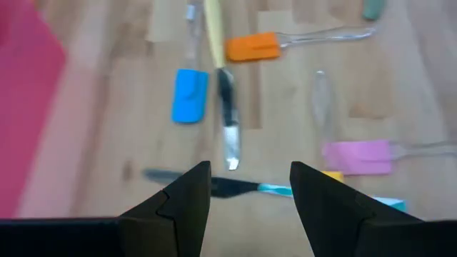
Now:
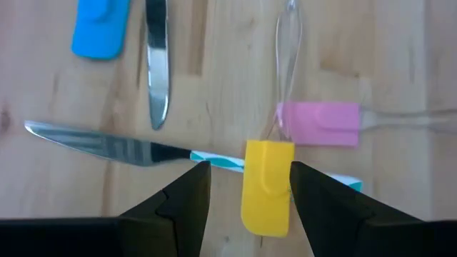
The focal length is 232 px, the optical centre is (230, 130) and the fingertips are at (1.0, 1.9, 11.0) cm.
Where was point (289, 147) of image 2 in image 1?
[336, 175]
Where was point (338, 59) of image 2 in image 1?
[364, 108]
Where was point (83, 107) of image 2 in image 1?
[178, 156]
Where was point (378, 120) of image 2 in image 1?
[406, 151]
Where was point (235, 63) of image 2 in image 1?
[285, 117]
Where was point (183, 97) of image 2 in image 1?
[250, 145]
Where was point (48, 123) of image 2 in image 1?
[156, 170]
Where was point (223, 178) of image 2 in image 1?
[286, 204]
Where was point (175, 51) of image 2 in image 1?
[240, 112]
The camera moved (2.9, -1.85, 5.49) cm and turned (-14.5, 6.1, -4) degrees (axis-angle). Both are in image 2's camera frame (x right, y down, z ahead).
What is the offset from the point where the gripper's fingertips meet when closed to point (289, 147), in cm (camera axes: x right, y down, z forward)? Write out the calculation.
In image 1: (336, 175)
Lens distortion: small
Corrected for the turn = (336, 175) rotated by (14.5, -6.1, 4) degrees = (304, 121)
Disparity in y = 121 - 147 = -26 px
Pixels from centre = 121 - 130 = -9 px
Depth = (focal length * move down - pixels from centre * move ahead) / disparity = (232 * (-1.85) - (-9) * 5.49) / (-26) = (-429.2 - (-49.41)) / (-26) = -379.79 / (-26) = 14.6 cm
Right of the camera = (x - centre x) * depth / focal length = (289 - 230) * 14.6 / 232 = 3.7 cm
Down from the camera = (y - centre y) * depth / focal length = (147 - 130) * 14.6 / 232 = 1.1 cm
From the fingertips = (right, down, depth) - fingertips = (3.7, 1.1, 14.6) - (1.0, 1.9, 11.0) = (2.7, -0.8, 3.6) cm
If I closed now, would that point be between the fingertips? no
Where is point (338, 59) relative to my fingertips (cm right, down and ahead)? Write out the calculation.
In image 1: (364, 108)
Lens distortion: small
Corrected for the turn = (364, 108) rotated by (14.5, -6.1, 4) degrees = (342, 58)
Disparity in x = 342 - 338 = 4 px, too small to triangulate
Depth ≈ 17.7 cm
Right of the camera = (x - centre x) * depth / focal length = (338 - 230) * 17.7 / 232 = 8.2 cm
Down from the camera = (y - centre y) * depth / focal length = (59 - 130) * 17.7 / 232 = -5.4 cm
From the fingertips = (right, down, depth) - fingertips = (8.2, -5.4, 17.7) - (1.0, 1.9, 11.0) = (7.2, -7.3, 6.7) cm
If I closed now, would that point be between the fingertips? no
